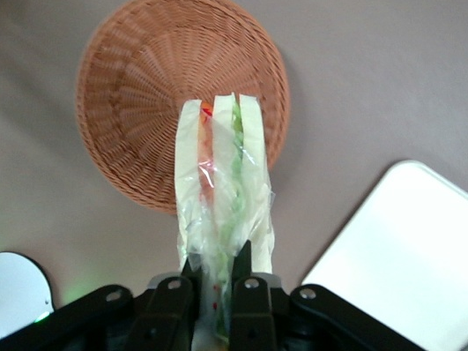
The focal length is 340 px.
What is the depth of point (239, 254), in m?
0.14
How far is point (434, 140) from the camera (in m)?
0.45
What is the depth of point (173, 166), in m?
0.50
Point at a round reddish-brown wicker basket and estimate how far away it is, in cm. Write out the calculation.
Position in the image: (175, 46)
Edges: (84, 140), (275, 47)
Size in pixels = √((275 - 84)² + (140 - 47)²) = 212 px
True size ≈ 28.9 cm
Distance = focal length · true size / size in pixels = 340 · 28.9 / 212 = 46.3 cm
